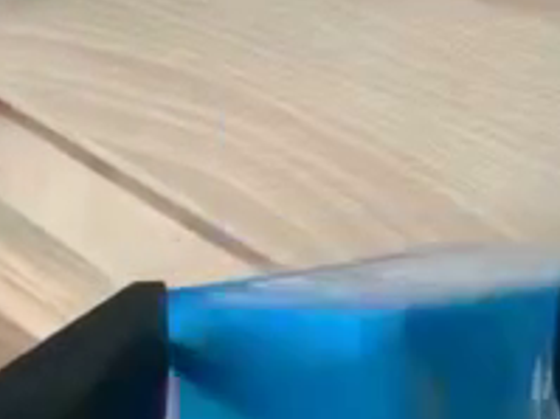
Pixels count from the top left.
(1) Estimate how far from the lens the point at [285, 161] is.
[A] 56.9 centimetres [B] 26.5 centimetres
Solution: [B]
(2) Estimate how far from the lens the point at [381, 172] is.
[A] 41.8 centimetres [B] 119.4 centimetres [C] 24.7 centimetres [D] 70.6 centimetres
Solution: [C]
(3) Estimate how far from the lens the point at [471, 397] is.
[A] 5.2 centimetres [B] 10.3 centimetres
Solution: [B]
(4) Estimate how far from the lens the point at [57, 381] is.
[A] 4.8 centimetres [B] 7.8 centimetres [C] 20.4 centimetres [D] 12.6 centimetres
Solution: [B]
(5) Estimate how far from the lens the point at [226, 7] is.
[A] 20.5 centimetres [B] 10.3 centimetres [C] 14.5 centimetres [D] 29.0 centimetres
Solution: [D]
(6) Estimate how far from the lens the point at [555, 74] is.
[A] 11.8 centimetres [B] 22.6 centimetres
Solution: [B]
